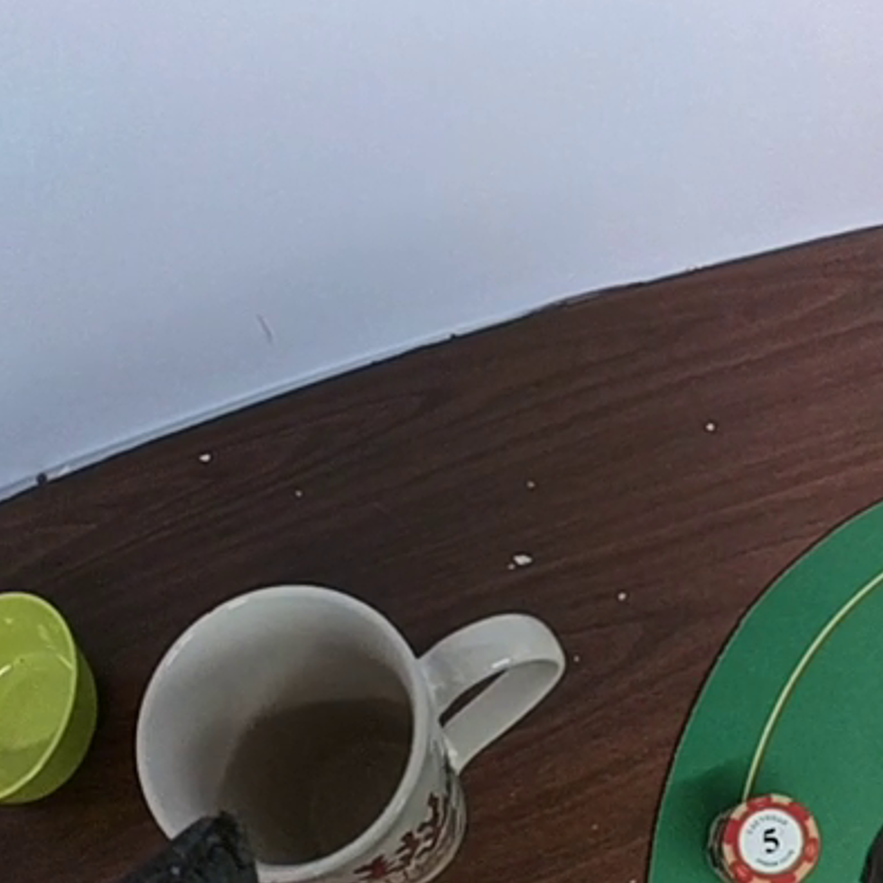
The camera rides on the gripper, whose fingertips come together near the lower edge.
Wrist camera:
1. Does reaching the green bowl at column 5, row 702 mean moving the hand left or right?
left
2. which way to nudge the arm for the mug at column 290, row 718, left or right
left
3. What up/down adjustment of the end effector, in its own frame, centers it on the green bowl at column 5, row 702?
16.1 centimeters down
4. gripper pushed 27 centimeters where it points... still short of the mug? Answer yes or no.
no
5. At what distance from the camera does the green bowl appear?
33.0 centimeters
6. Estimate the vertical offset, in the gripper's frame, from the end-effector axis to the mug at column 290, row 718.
11.7 centimeters down
